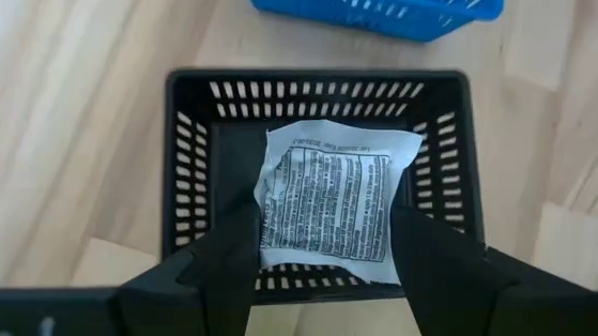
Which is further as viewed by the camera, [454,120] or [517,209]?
[517,209]

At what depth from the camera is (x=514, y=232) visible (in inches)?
9.10

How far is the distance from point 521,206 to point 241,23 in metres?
0.225

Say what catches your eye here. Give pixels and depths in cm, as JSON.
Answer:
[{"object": "small white sachet", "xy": [327, 180], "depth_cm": 10.3}]

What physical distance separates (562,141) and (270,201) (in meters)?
0.241

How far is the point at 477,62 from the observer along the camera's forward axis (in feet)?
0.794

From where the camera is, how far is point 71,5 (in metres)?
0.218

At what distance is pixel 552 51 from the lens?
0.249 metres

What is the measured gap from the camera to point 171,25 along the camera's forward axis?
223mm

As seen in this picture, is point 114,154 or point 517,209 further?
point 517,209

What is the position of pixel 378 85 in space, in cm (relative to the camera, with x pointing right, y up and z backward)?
(4.2, 4.4, -18.6)

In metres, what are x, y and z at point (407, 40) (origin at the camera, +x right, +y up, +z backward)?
(0.075, 0.088, -0.237)

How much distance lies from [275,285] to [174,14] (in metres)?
0.182

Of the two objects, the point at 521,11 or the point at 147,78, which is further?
the point at 521,11

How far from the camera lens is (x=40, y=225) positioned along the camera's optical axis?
0.662ft

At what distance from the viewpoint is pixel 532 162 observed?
238 millimetres

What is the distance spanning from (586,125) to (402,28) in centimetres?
15.2

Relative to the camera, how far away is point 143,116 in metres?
0.215
